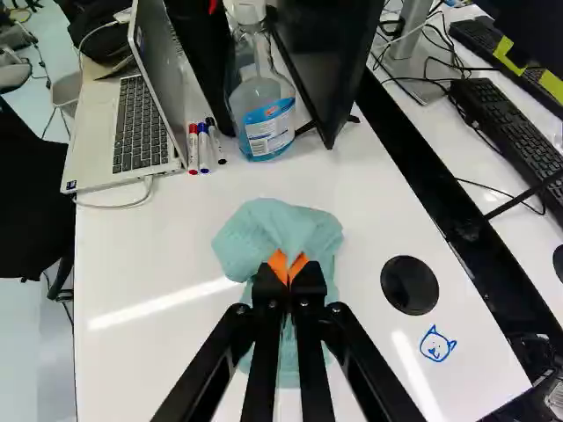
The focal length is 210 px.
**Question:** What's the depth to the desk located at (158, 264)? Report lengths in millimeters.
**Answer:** That's 342 millimeters.

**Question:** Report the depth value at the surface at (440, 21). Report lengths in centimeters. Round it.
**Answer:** Estimated at 59 centimeters.

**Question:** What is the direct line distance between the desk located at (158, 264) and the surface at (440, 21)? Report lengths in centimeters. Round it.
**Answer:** Approximately 95 centimeters.

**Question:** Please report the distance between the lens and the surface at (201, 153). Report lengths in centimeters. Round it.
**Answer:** Somewhere near 41 centimeters.

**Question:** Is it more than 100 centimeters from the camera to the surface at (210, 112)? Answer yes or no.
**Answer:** No.

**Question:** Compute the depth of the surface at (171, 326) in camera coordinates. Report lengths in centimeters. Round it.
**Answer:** Depth: 31 centimeters.

